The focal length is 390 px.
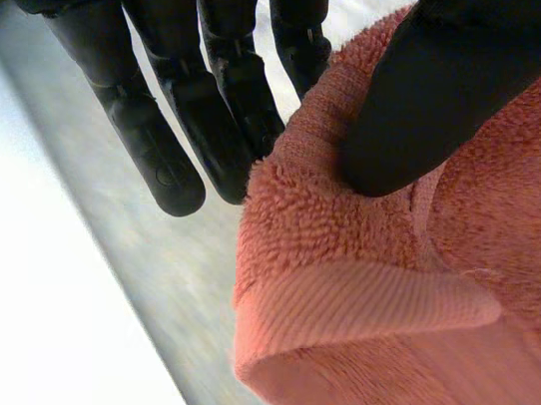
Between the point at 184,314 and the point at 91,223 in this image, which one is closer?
the point at 184,314

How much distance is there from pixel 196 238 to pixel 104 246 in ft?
0.66

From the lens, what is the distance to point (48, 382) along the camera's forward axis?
53.6 cm

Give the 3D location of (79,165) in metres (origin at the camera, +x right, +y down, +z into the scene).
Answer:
(-0.403, -0.079, 0.838)

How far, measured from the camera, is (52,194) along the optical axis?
2.557 feet

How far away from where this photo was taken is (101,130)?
84.6 centimetres

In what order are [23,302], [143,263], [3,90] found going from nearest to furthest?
[23,302] → [143,263] → [3,90]

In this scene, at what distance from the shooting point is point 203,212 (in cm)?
70.9

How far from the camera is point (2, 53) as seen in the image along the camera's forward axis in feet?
3.33

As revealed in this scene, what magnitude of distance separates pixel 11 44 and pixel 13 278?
2.350ft

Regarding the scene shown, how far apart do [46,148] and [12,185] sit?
0.567 ft

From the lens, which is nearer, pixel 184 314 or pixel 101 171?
pixel 184 314

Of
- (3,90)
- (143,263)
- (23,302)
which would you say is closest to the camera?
(23,302)

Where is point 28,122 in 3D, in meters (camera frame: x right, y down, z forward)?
(-0.546, -0.181, 0.900)

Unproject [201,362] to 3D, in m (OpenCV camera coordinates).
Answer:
(-0.112, 0.260, 0.634)

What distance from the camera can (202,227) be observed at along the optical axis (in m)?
0.70

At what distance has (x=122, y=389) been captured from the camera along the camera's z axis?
23.01 inches

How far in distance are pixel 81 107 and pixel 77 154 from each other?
0.375 feet

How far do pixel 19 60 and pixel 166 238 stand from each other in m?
0.66

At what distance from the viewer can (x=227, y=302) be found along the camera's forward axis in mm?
648

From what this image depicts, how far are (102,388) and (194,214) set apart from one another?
1.004 ft

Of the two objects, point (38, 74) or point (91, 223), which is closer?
point (91, 223)

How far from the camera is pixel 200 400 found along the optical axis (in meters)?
0.62
